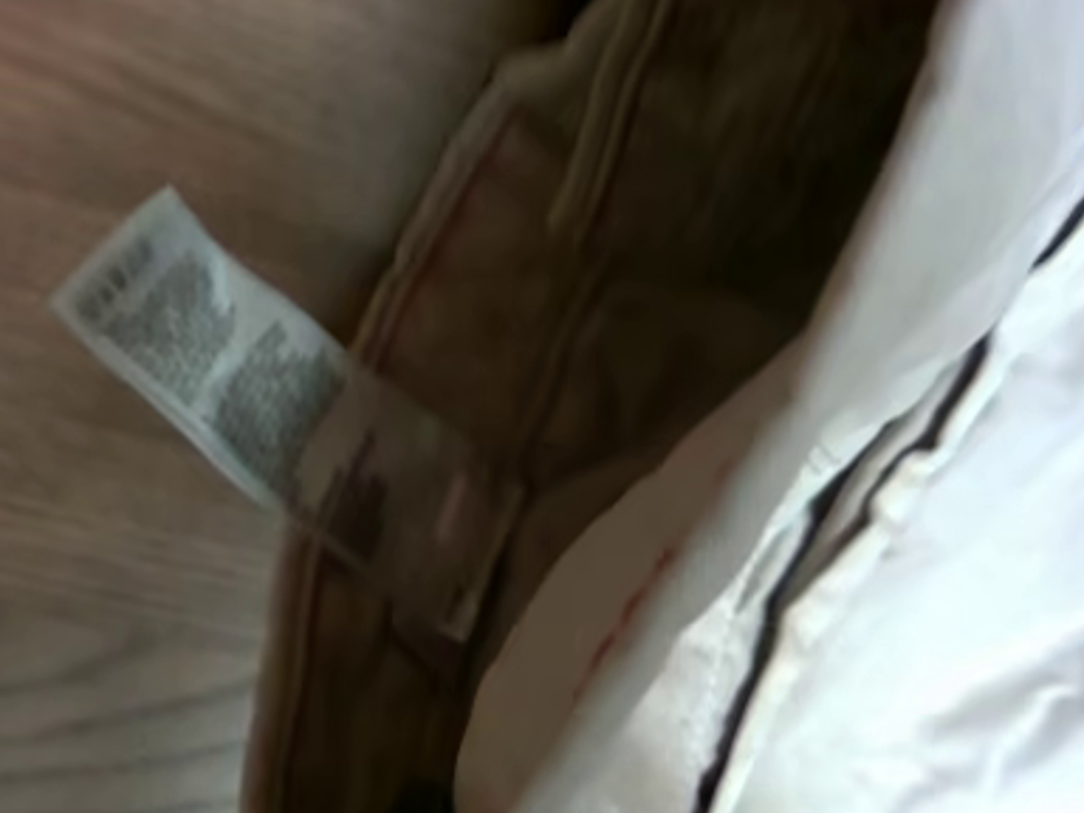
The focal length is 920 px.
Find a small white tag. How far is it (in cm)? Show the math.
Position in the image: (334, 453)
Opposite edges: (100, 249), (485, 577)
Size in the image = √((485 - 100)² + (577 - 249)²) = 506 px
Physical size ≈ 9.8 cm
Depth = focal length × physical size / size in the image = 920 × 9.8 / 506 = 17.8 cm
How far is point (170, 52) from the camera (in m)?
0.166
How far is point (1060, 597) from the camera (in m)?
0.226
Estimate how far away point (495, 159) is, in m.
0.178
